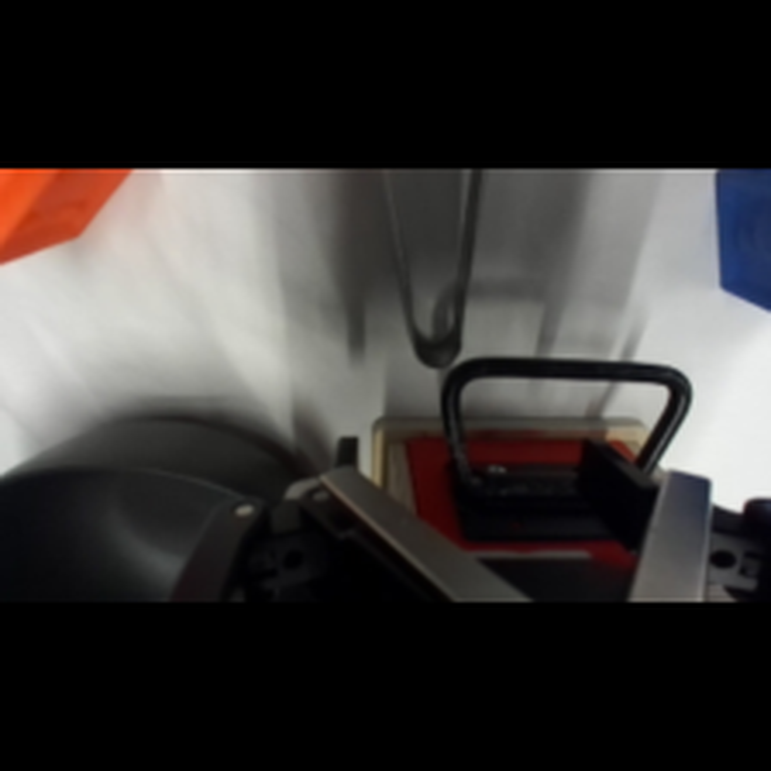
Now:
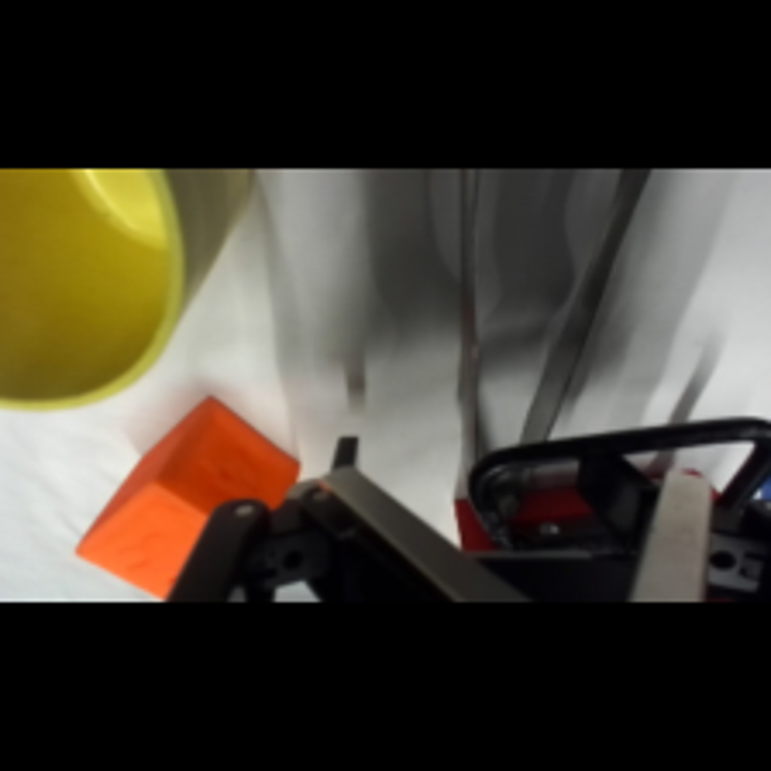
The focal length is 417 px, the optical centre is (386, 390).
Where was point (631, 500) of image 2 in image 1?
on the gripper
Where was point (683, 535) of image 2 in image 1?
on the gripper
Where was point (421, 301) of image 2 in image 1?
out of view
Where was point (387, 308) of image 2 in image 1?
out of view
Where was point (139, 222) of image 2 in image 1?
out of view
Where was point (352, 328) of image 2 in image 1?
out of view
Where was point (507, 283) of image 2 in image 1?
out of view
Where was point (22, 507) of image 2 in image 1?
out of view
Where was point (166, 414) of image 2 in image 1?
out of view
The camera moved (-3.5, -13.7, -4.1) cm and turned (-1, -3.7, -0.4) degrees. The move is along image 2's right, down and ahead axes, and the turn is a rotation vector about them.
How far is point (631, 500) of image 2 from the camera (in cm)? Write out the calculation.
In image 1: it moves with the camera, so can't triangulate
Estimated depth: about 11.5 cm
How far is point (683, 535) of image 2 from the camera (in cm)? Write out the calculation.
In image 1: it moves with the camera, so can't triangulate
Estimated depth: about 8.3 cm
